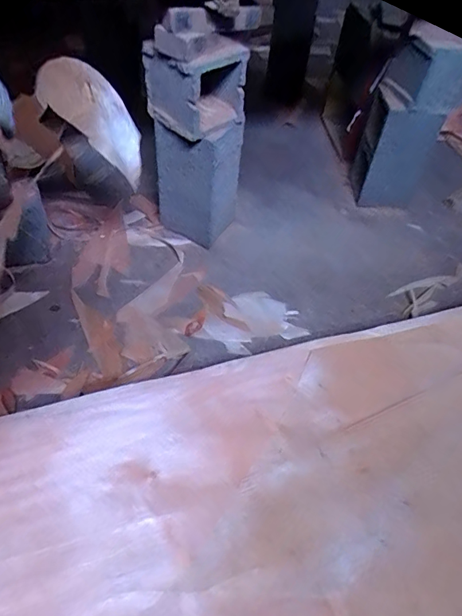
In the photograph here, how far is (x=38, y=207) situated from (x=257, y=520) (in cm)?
117.4

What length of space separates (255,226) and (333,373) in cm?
108.3

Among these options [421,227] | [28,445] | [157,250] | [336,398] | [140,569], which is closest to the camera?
[140,569]

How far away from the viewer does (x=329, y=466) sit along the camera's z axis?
0.540 m

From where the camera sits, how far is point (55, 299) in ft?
4.196

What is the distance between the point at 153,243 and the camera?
150.5cm

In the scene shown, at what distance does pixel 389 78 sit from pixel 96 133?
95.1cm

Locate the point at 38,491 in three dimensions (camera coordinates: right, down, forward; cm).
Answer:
(-21.2, 20.2, 49.1)

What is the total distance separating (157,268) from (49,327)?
381 mm

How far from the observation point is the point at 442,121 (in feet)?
4.221

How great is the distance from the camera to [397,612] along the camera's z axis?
435 mm

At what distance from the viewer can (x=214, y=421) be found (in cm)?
57.5

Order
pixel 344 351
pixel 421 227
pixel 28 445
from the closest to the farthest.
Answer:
pixel 28 445
pixel 344 351
pixel 421 227

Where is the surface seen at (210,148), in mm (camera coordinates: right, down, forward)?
(-56, -440, 1229)

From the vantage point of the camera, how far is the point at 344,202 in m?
1.902

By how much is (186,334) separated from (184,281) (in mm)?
209

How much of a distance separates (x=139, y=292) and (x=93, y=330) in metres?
0.196

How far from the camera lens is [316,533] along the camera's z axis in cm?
48.3

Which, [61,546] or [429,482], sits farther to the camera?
[429,482]

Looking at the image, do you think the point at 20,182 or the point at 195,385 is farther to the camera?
the point at 20,182

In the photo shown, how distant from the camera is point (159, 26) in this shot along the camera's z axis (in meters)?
1.005

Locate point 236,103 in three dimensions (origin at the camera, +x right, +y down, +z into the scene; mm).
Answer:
(15, -551, 1202)

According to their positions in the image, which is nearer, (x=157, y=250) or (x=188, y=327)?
(x=188, y=327)
